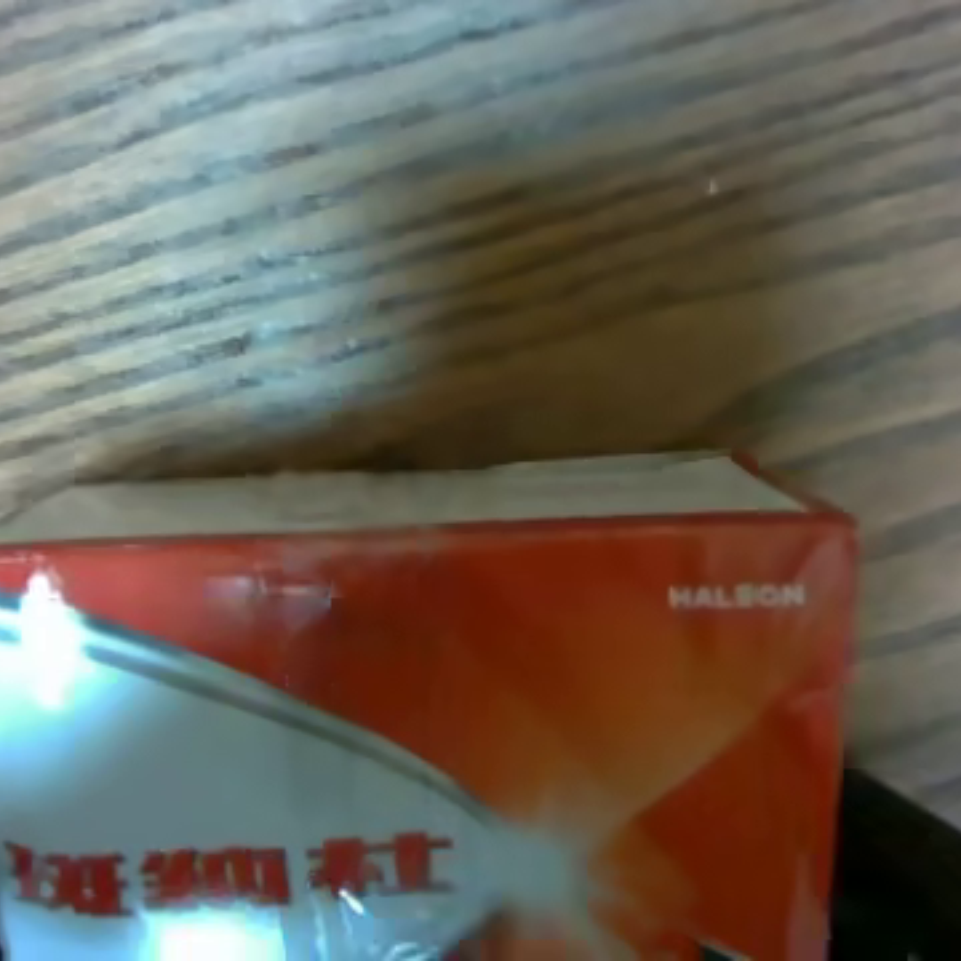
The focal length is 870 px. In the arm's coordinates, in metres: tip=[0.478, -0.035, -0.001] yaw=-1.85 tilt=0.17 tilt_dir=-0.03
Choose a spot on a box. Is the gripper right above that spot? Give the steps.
Box: pixel (396, 716)
Going straight down, the gripper lands at: (409, 763)
Error right in the picture ≈ 0.000 m
Error up in the picture ≈ 0.024 m
Picture right, in the arm's axes = (cos(yaw), sin(yaw)) = (cos(-1.85), sin(-1.85)) = (-0.276, -0.961)
Picture up, in the arm's axes = (-sin(yaw), cos(yaw)) = (0.961, -0.276)
Move = error right × picture right + error up × picture up = 0.000 × (-0.276, -0.961) + 0.024 × (0.961, -0.276) = (0.023, -0.007) m
Target = tip + move = (0.478, -0.035) + (0.023, -0.007) = (0.501, -0.042) m
Distance to move = √(0.023² + (-0.007)²) = 0.024 m
Lined up (within 0.02 m)? 0.024 ≥ 0.02, so no
